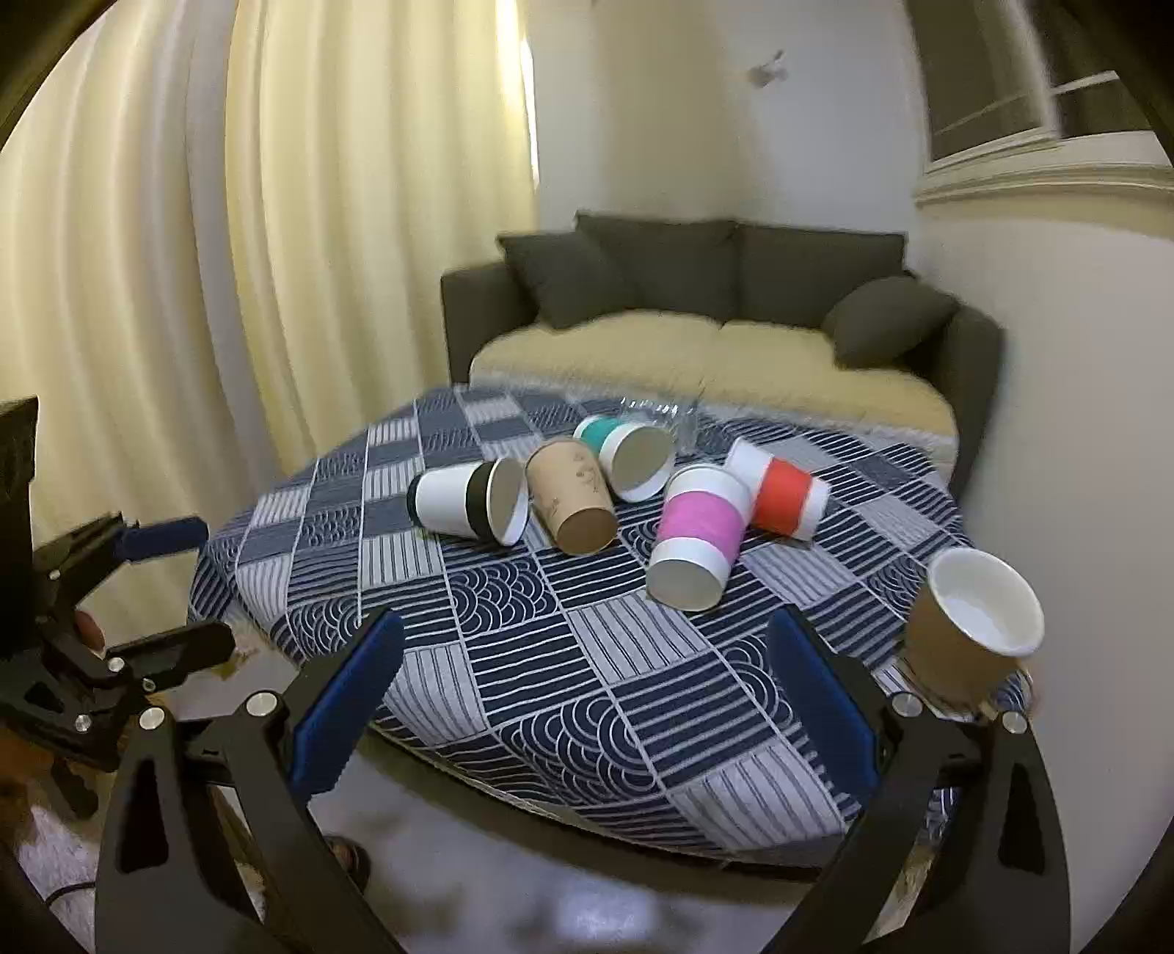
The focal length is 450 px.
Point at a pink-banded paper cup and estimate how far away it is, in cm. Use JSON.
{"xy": [706, 501], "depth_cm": 30.9}
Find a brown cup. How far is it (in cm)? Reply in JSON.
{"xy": [572, 498], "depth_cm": 34.4}
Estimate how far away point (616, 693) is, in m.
0.245
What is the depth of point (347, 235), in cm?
90.1
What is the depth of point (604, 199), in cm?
137.3
